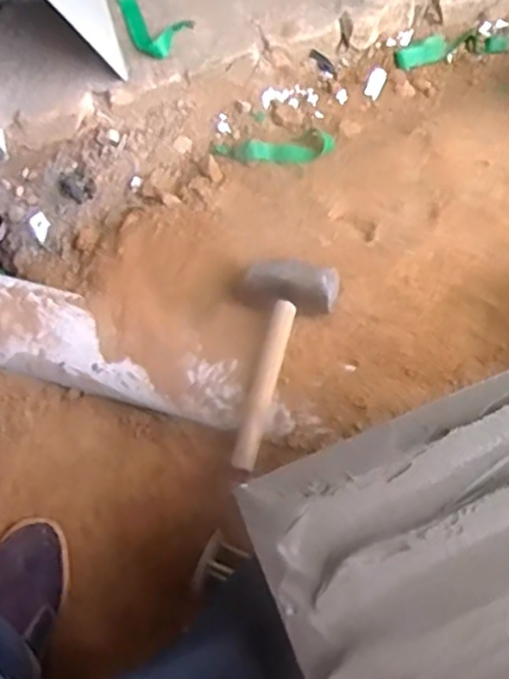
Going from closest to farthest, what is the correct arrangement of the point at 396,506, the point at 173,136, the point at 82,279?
the point at 396,506
the point at 82,279
the point at 173,136

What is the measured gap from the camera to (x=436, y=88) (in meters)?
1.03

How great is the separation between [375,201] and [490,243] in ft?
0.56

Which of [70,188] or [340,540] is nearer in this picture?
[340,540]

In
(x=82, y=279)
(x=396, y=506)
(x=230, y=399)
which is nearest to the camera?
(x=396, y=506)

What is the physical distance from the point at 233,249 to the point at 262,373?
0.20 metres

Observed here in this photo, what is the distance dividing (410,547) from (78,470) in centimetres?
55.9

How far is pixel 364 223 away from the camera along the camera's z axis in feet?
3.06

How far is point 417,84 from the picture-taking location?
1034 mm

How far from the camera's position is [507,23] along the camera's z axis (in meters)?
1.04

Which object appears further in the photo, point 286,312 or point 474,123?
point 474,123

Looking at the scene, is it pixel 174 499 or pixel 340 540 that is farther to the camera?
pixel 174 499

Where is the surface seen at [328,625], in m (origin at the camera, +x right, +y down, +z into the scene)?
(0.047, 0.182, 0.415)

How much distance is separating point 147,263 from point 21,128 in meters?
0.27

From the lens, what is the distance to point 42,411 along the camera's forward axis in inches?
34.42

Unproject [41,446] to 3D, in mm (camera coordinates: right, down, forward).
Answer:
(-279, 141, 882)

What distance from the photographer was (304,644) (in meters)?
0.41

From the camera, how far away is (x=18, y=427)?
0.88m

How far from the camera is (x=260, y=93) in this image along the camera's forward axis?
1035 millimetres

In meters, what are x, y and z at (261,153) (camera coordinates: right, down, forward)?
(0.011, -0.272, 0.983)

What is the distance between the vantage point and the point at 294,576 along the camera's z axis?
0.43 metres

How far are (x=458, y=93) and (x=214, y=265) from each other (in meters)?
0.47

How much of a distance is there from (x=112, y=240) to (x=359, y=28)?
1.612 ft
